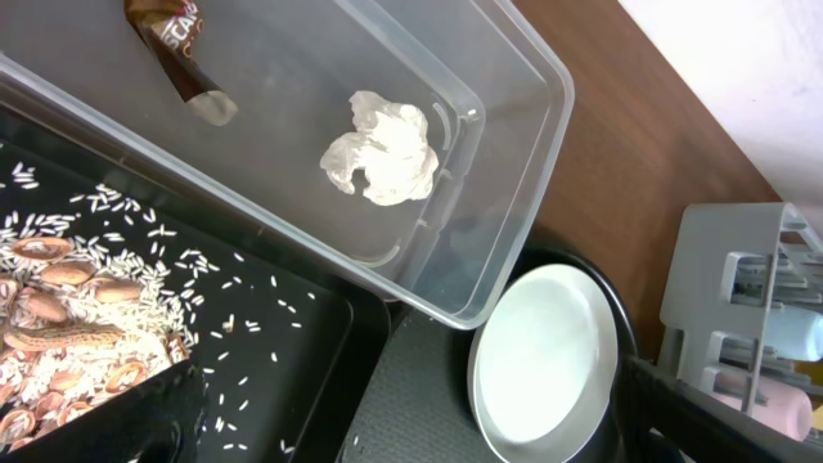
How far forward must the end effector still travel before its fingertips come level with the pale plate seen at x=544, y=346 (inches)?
around 10 in
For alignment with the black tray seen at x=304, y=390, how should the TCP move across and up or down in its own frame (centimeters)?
left 7 cm, down 15 cm
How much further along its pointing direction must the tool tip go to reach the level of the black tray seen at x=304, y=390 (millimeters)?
around 138 mm
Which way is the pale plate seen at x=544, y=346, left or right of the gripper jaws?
right
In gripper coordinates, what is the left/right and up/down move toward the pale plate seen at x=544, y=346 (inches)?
right 5 in, down 8 in
